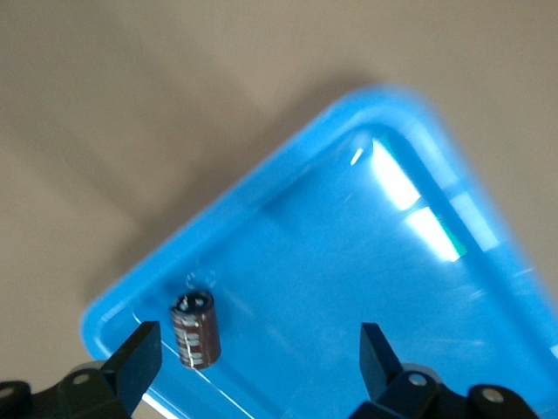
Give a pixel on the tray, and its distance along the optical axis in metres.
(296, 201), 0.214 m
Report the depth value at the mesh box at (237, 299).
This photo doesn't show any mesh box.
